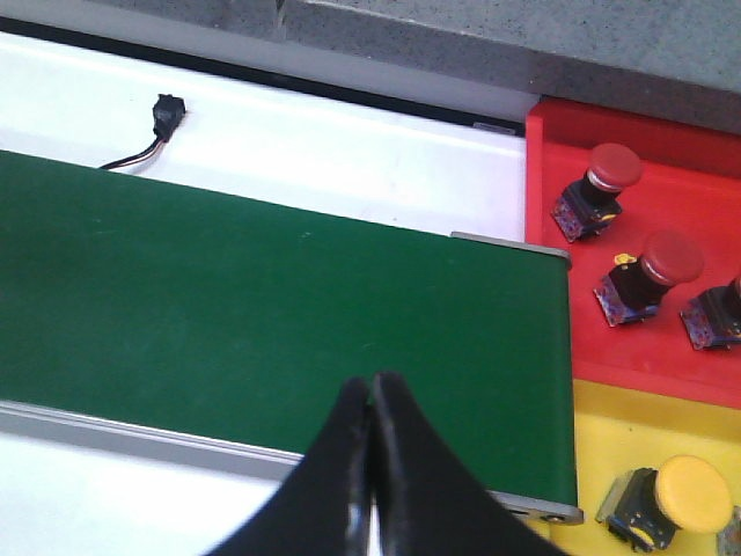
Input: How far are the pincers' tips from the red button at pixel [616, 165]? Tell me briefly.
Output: Something like 0.339 meters.
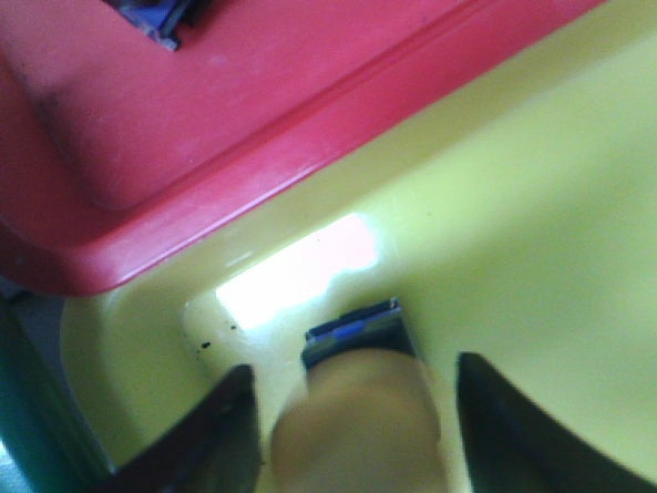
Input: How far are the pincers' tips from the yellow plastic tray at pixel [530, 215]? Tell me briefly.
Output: Something like 0.086 meters.
